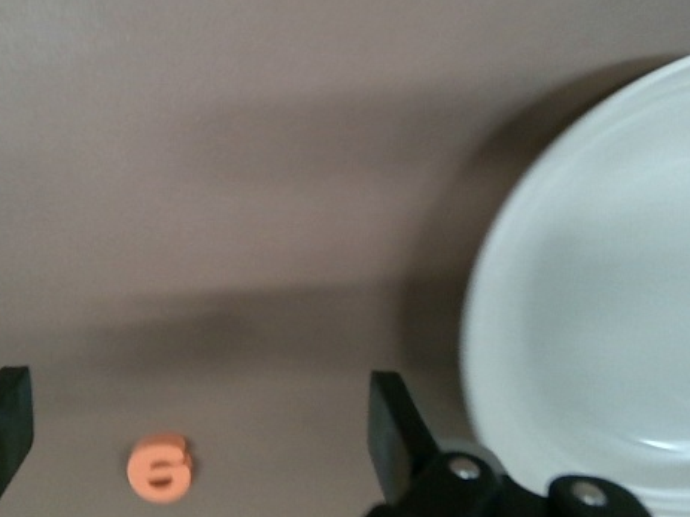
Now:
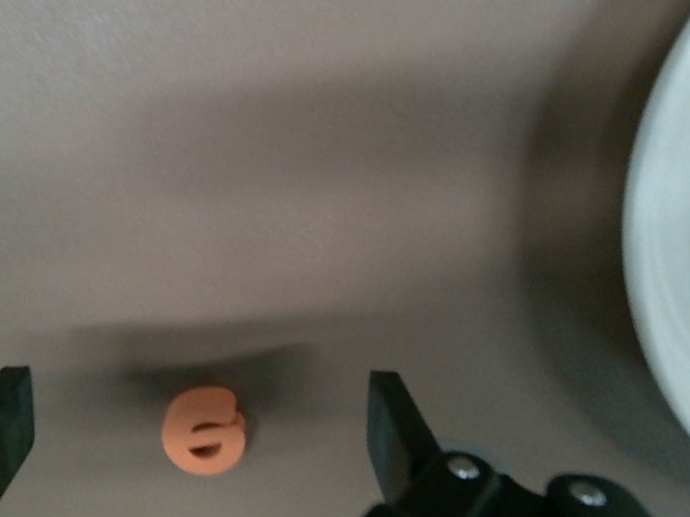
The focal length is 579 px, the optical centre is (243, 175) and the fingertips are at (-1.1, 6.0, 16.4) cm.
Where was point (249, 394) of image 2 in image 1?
[196, 438]
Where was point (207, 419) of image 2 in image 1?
[162, 459]
